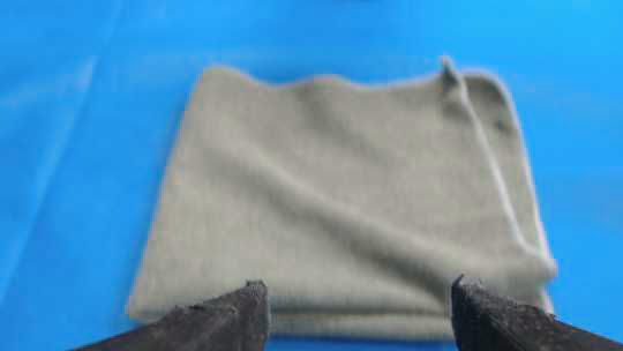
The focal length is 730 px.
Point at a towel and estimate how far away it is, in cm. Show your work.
Position in the image: (335, 196)
Opposite edges: (158, 200), (535, 200)
Apparent size = 535 - 158 = 377 px
True size ~ 24.3 cm
Distance = focal length * true size / apparent size = 730 * 24.3 / 377 = 47.1 cm
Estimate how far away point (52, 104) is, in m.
0.552
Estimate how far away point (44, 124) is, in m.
0.537
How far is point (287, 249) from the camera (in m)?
0.440
